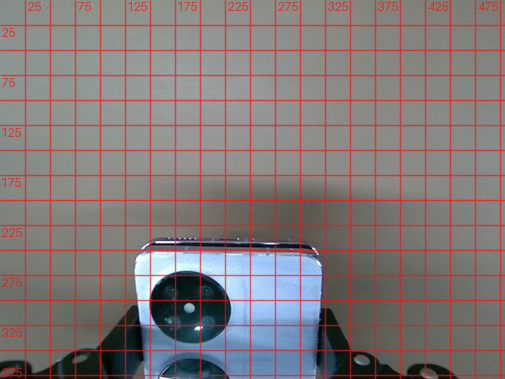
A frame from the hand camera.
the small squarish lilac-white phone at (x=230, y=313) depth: 129 millimetres.
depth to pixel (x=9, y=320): 230 millimetres.
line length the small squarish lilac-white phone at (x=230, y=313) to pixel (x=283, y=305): 21 millimetres.
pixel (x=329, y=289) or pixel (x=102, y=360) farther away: Pixel (x=329, y=289).
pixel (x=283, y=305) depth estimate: 128 millimetres.
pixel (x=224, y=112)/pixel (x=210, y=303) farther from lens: Pixel (x=224, y=112).
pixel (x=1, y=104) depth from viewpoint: 211 millimetres.
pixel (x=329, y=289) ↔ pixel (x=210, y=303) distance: 123 millimetres.
